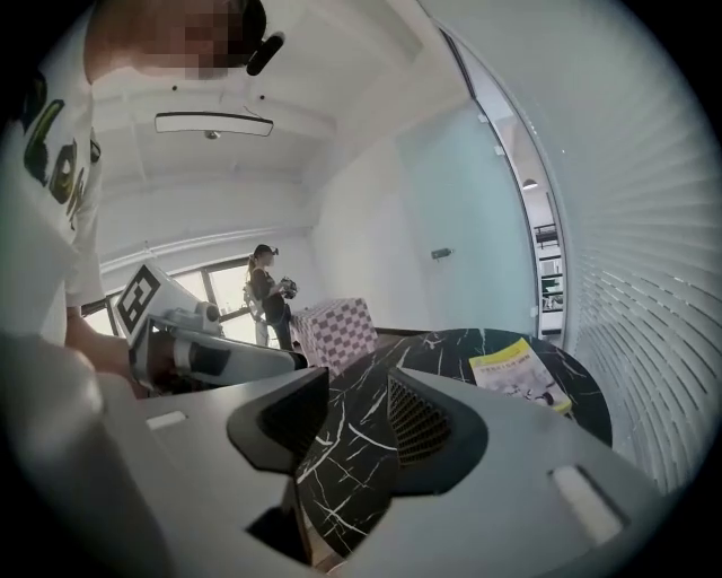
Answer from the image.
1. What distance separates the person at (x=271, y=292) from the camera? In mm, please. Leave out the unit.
1686
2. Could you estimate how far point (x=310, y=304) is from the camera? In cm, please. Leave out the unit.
318
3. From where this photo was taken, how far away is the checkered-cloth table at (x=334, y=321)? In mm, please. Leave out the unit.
1568
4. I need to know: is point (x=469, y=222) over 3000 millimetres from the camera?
no
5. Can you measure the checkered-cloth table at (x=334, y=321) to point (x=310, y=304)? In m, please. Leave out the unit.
1.77
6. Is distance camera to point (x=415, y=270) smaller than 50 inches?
no
